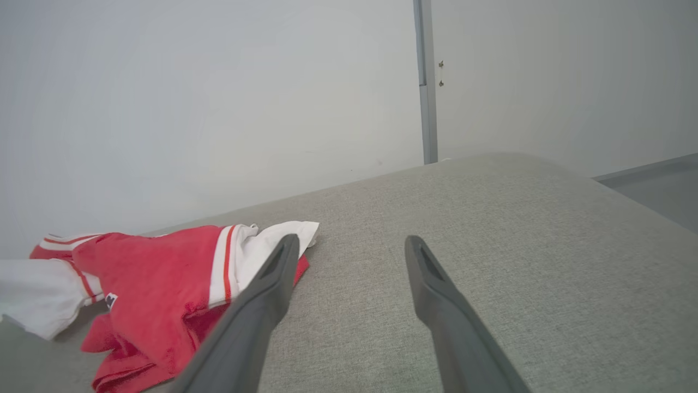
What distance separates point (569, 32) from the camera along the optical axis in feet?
1.85

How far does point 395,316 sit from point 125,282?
8.34 inches

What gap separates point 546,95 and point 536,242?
555mm

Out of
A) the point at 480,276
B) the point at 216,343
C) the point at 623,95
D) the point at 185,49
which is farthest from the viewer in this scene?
the point at 623,95

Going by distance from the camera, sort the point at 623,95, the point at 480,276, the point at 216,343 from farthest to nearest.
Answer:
1. the point at 623,95
2. the point at 480,276
3. the point at 216,343

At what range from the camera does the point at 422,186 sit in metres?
0.36

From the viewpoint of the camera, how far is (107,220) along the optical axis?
0.57 metres

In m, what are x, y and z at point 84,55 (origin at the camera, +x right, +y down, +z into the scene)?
(-0.455, -0.240, 0.438)

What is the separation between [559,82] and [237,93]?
709 mm

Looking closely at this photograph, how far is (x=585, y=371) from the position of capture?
0.486 feet

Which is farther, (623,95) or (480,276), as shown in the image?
(623,95)

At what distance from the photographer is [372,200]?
1.155 ft

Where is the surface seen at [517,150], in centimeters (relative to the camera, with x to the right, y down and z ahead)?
(42.4, -11.1, 66.8)

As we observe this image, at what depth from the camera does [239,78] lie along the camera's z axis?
0.49m

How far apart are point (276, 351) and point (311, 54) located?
47.0 centimetres

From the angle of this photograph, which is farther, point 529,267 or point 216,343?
point 529,267

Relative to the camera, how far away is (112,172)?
0.53 m

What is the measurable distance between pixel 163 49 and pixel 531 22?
0.71m

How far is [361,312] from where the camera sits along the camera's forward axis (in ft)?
0.69

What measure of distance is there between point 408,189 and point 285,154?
29.9cm

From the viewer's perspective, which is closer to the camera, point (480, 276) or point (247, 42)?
point (480, 276)

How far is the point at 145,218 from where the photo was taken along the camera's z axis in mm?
577

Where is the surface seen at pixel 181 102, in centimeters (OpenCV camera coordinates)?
(-31.0, -17.1, 49.1)
